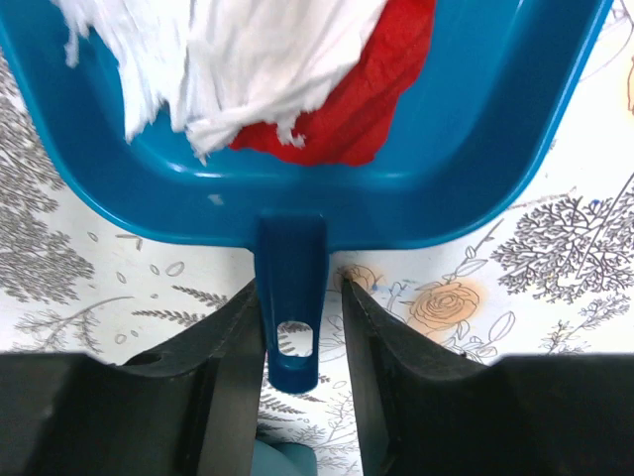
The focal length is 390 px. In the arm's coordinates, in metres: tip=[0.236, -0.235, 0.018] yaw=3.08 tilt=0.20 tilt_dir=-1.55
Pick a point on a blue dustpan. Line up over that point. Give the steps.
Blue dustpan: at (474, 126)
Going straight down, the gripper lands at: (305, 288)
Error right in the picture ≈ 0.046 m
Error up in the picture ≈ 0.066 m
Picture right, in the arm's axes = (cos(yaw), sin(yaw)) = (cos(3.08), sin(3.08)) = (-0.998, 0.062)
Picture up, in the arm's axes = (-sin(yaw), cos(yaw)) = (-0.062, -0.998)
Move = error right * picture right + error up * picture up = 0.046 * (-0.998, 0.062) + 0.066 * (-0.062, -0.998) = (-0.050, -0.063) m
New position = tip + move = (0.236, -0.235) + (-0.050, -0.063) = (0.186, -0.298) m
Distance to move = sqrt((-0.050)^2 + (-0.063)^2) = 0.080 m
Lined up before the move (within 0.02 m)? 0.080 >= 0.02, so no
